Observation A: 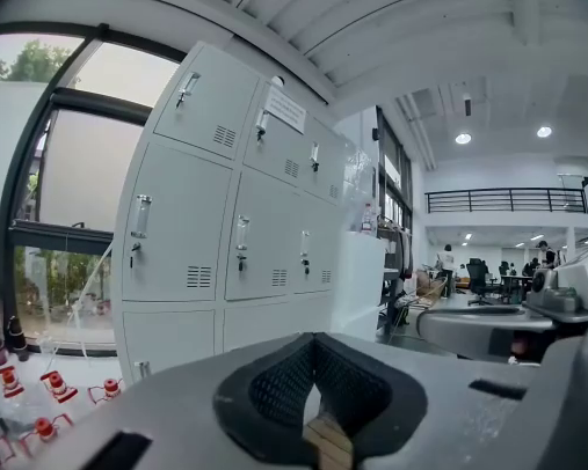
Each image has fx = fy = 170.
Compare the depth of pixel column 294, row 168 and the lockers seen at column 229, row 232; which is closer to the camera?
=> The lockers seen at column 229, row 232
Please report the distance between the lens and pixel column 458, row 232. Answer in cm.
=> 476.3 cm
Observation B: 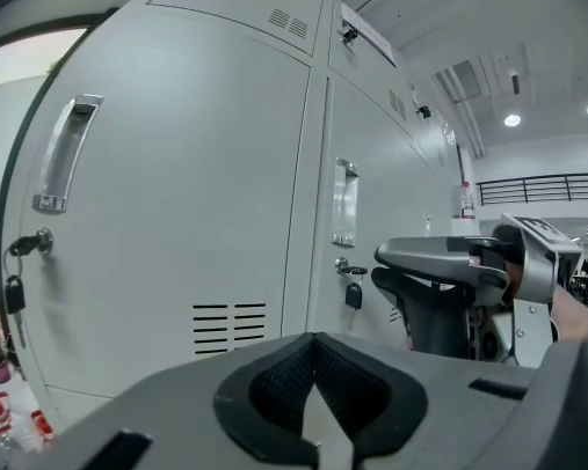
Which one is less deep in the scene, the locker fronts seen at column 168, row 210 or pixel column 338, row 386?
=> Pixel column 338, row 386
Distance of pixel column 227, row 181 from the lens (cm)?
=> 15.0 cm
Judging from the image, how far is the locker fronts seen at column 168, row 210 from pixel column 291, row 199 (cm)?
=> 11.2 cm
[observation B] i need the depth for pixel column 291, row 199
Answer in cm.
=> 17.9 cm
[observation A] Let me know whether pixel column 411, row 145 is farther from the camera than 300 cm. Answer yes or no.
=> Yes
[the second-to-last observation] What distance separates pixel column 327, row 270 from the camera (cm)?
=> 85.8 cm
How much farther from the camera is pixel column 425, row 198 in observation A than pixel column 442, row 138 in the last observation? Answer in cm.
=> 502.8 cm
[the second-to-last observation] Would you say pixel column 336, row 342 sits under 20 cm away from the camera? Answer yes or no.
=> Yes
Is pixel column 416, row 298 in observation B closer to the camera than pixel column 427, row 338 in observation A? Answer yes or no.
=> No
